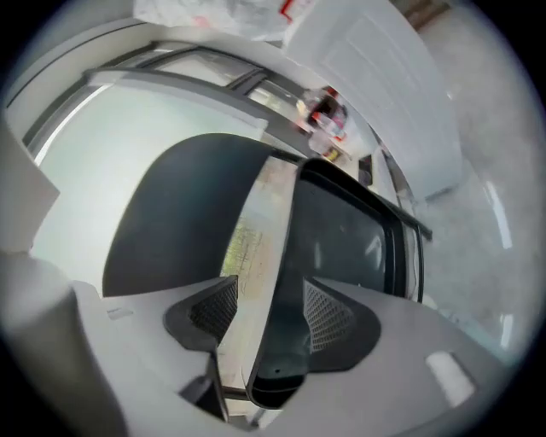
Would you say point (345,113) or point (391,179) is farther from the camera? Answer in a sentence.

When point (345,113) and point (391,179) are compared by camera distance, the farther is point (345,113).

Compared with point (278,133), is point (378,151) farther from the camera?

No

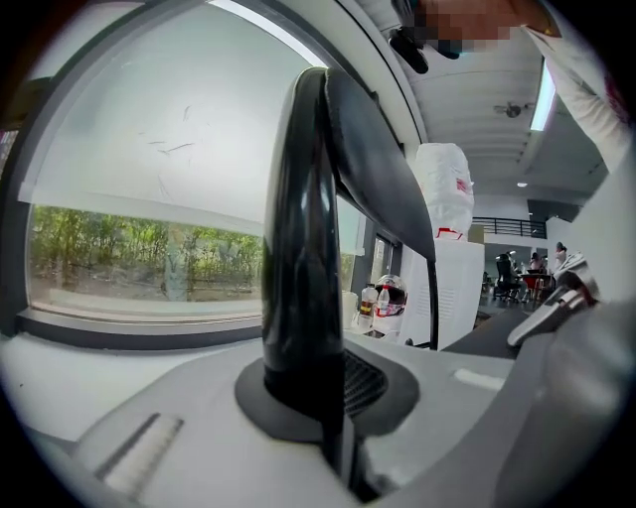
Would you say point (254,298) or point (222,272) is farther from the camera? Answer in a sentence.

When point (254,298) and point (222,272) are compared by camera distance, the farther is point (254,298).

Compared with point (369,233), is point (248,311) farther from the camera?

No

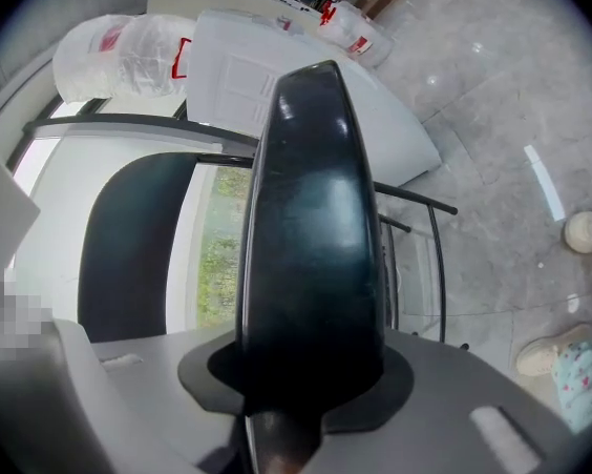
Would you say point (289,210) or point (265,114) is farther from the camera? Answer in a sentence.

When point (289,210) and point (265,114) are compared by camera distance, the farther is point (265,114).

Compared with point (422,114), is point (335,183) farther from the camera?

No

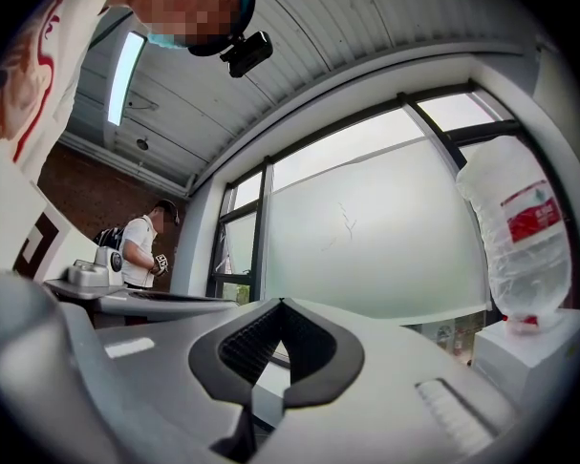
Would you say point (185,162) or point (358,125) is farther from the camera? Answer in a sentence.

When point (185,162) and point (358,125) are compared by camera distance, the farther is point (185,162).

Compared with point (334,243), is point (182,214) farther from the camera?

Yes

